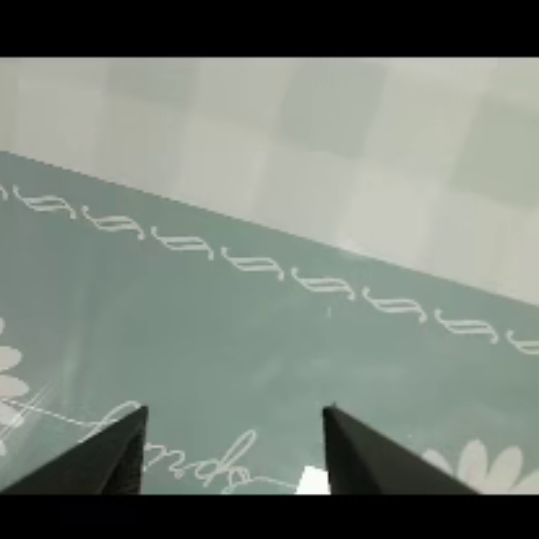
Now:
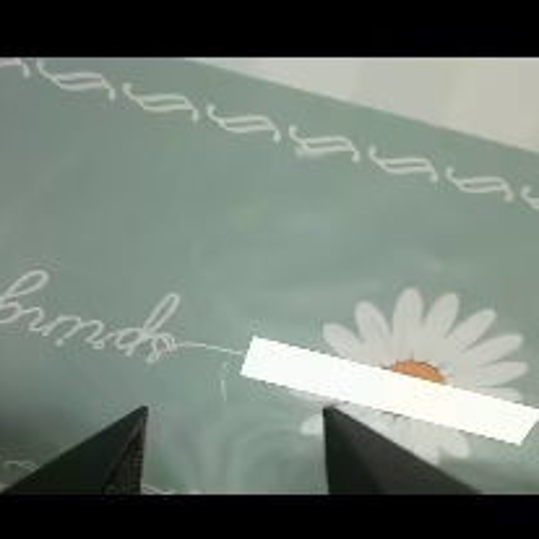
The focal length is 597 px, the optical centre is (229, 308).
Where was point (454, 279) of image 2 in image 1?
[519, 433]
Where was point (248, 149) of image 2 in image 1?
[326, 306]
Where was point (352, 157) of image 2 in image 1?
[420, 317]
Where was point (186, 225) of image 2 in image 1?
[267, 368]
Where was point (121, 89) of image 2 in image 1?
[219, 251]
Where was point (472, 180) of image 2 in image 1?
[532, 342]
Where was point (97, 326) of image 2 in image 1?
[179, 456]
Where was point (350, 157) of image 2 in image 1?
[417, 317]
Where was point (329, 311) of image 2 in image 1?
hidden
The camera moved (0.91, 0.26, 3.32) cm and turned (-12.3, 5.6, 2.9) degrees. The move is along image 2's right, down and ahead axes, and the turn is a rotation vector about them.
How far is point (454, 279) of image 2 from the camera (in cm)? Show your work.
In image 1: (519, 433)
Lens distortion: small
Without the rotation = (519, 433) rotated by (12.3, -5.6, -2.9) degrees = (448, 288)
Disparity in y = 288 − 279 = 9 px, too small to triangulate
Depth by eye ≈ 28.5 cm
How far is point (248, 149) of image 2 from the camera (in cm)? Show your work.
In image 1: (326, 306)
Lens distortion: small
Without the rotation = (326, 306) rotated by (12.3, -5.6, -2.9) degrees = (265, 173)
Disparity in y = 173 − 149 = 24 px
Pixels from centre = 173 − 308 = -135 px
Depth = (focal length × move down − pixels from centre × move ahead) ÷ disparity = (597 × 0.26 − (-135) × 3.32) ÷ 24 = (155.22 − (-448.2)) ÷ 24 = 603.42 ÷ 24 = 25.1 cm
